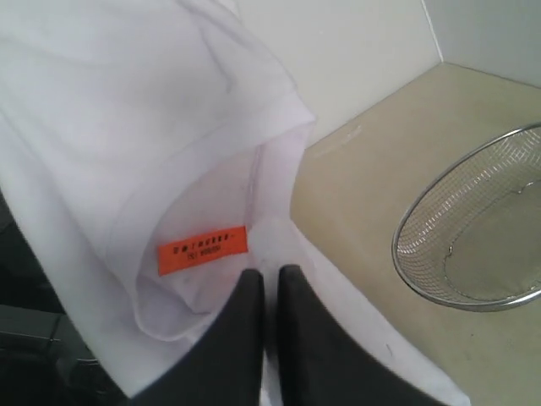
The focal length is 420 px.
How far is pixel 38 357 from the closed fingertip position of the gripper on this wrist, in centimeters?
46.7

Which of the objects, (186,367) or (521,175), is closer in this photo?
(186,367)

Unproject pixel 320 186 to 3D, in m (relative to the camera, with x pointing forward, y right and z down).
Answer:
(0.820, 0.102, 0.003)

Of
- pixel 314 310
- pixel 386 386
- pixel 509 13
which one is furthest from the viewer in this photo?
pixel 509 13

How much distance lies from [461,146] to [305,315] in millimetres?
694

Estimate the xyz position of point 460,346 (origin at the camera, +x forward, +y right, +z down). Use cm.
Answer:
(45.5, 20.7, 17.4)

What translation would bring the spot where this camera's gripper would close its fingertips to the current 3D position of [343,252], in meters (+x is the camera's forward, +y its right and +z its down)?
(0.531, 0.115, 0.071)

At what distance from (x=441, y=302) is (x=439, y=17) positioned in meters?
0.654

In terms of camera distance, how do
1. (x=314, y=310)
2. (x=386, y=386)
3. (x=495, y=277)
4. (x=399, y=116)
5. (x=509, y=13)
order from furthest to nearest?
(x=399, y=116) → (x=509, y=13) → (x=495, y=277) → (x=314, y=310) → (x=386, y=386)

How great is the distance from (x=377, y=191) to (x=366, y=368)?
26.56 inches

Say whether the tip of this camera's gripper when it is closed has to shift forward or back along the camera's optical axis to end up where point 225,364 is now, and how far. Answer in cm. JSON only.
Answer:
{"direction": "back", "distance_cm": 4.8}

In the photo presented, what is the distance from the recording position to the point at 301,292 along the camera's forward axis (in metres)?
0.099

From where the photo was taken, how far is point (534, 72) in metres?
0.704

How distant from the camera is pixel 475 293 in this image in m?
0.486

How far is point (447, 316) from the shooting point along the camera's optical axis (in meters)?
0.487

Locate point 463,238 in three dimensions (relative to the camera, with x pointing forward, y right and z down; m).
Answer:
(0.549, 0.255, 0.070)

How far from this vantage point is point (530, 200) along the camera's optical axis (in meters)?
0.544

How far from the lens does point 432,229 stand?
1.832 ft

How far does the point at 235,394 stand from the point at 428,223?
543 mm

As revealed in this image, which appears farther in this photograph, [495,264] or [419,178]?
[419,178]

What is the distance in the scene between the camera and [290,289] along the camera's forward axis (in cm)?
10.0

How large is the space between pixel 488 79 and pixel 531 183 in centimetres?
32.8

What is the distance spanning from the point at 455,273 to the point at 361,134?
1.422 ft

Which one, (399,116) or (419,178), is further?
(399,116)

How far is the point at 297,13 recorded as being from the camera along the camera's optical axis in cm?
80.7

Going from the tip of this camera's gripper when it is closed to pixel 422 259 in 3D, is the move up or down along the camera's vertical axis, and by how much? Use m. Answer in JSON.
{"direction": "down", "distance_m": 0.061}

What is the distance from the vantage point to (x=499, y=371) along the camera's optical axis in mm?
417
